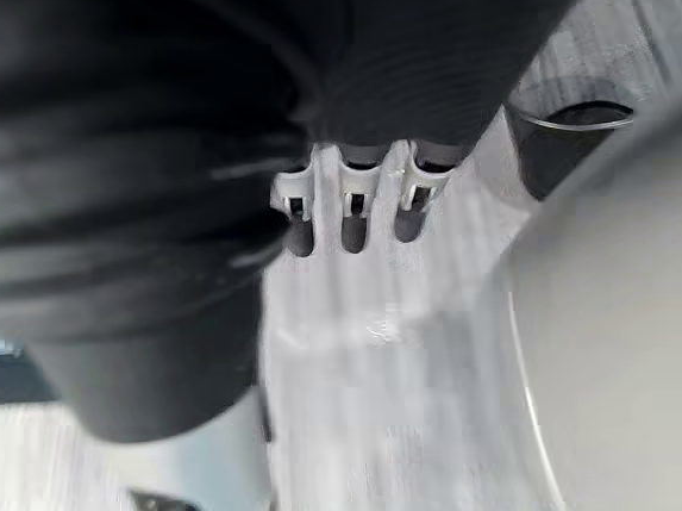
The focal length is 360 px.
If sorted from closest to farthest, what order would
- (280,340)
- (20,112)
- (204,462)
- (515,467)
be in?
(20,112) < (204,462) < (515,467) < (280,340)

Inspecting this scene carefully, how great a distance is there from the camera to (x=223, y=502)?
6.4 centimetres

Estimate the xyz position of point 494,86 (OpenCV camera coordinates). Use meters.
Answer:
(0.029, -0.032, 0.071)

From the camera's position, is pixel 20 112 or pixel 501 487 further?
pixel 501 487

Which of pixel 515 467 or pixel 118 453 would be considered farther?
pixel 515 467

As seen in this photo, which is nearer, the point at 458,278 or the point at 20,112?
the point at 20,112

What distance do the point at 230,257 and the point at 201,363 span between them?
0.019 m

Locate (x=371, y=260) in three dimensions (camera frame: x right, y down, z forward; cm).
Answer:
(5.4, 0.9, 63.7)

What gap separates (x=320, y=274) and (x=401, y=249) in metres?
0.162

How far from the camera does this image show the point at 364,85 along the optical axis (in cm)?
6.7

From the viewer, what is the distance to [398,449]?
0.568 m

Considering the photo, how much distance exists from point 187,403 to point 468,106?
0.256ft

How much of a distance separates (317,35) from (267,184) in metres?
0.024

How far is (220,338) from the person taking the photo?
0.200 ft

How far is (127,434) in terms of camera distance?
0.188 feet

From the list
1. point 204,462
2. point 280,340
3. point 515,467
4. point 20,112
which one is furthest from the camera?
point 280,340

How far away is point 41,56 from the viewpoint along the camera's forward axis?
38 mm

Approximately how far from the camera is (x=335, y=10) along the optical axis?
5.1cm

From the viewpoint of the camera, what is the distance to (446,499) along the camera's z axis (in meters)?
0.525

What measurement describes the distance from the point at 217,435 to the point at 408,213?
12.2 cm

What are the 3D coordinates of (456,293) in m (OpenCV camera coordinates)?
(0.178, 0.060, 0.556)

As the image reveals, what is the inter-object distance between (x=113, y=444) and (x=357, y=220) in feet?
0.424

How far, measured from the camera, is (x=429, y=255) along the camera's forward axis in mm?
592
